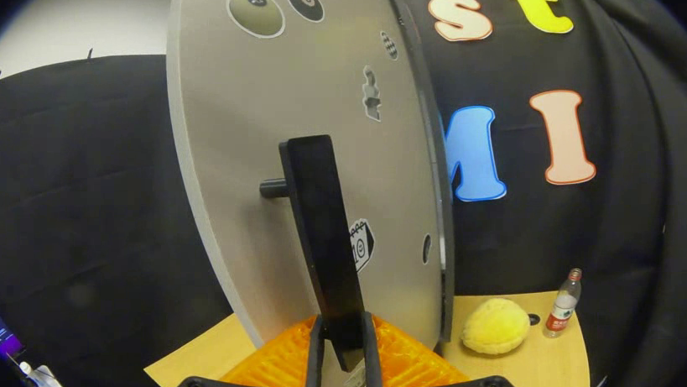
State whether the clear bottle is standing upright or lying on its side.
Standing upright
At what distance from the camera does the dark bar handle at x=324, y=232 appear? Don't use digits.
One hundred fourteen millimetres.
Is the spot at x=482, y=323 at less than 900 millimetres from the camera? Answer yes or no.
Yes.
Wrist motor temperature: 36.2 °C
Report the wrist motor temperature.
36.2 °C
how far apart the dark bar handle at x=324, y=232 and the spot at x=579, y=187
Don't use digits.
Eight hundred fourteen millimetres.
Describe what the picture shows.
A gripper with orange fingers is near the black handle of a light grey, stickered door or panel, with a yellow plush-like object and a bottle on a wooden surface and colourful letters on a black curtain behind.
how about the spot at x=214, y=103, is it farther than 250 millimetres from the camera
Answer yes or no.
No.
